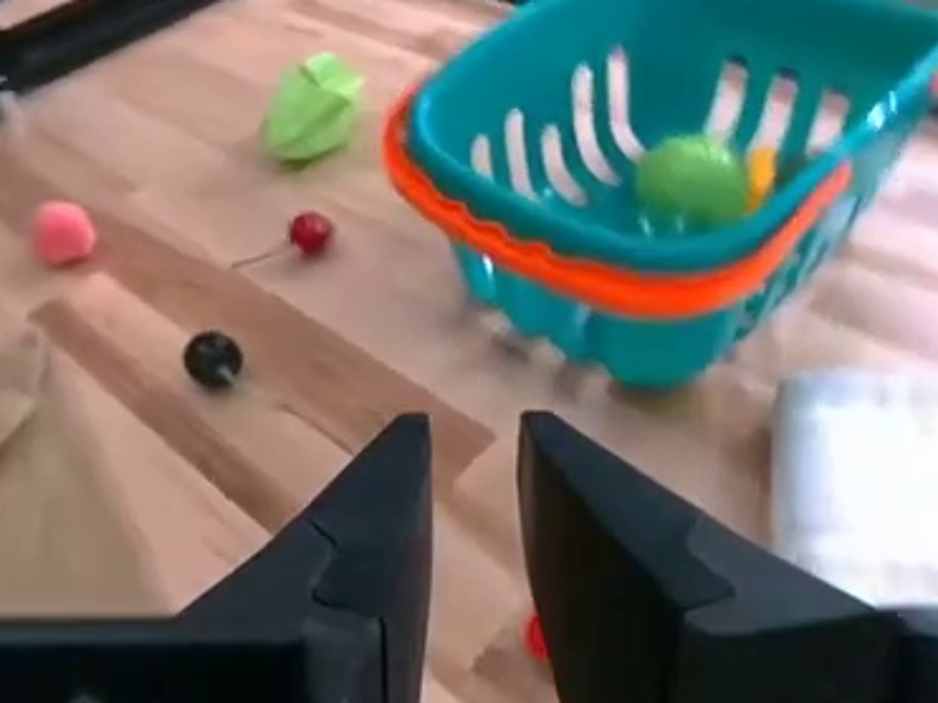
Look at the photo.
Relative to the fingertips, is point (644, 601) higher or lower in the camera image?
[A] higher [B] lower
[B] lower
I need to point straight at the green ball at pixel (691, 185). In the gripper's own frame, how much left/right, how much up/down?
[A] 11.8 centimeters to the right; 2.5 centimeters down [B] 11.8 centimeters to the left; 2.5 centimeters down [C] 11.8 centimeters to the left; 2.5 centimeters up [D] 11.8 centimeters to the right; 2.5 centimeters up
[A] 11.8 centimeters to the right; 2.5 centimeters down
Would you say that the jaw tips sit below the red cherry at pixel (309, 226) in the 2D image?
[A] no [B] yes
[B] yes
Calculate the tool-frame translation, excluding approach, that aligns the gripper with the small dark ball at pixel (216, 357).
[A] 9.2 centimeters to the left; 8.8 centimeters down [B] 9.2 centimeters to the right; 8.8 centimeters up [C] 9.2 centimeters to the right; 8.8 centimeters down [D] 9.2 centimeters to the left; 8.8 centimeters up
[A] 9.2 centimeters to the left; 8.8 centimeters down
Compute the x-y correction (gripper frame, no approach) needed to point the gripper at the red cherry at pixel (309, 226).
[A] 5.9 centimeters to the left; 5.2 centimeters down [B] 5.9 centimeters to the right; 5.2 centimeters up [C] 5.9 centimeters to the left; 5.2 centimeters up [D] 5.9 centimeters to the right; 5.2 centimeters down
[A] 5.9 centimeters to the left; 5.2 centimeters down
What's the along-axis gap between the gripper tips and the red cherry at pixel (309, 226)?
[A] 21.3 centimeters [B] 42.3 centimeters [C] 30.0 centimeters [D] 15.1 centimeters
[C] 30.0 centimeters
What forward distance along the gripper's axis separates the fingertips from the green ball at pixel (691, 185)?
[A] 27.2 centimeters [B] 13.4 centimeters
[A] 27.2 centimeters
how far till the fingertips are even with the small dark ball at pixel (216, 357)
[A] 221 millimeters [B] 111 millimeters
[A] 221 millimeters
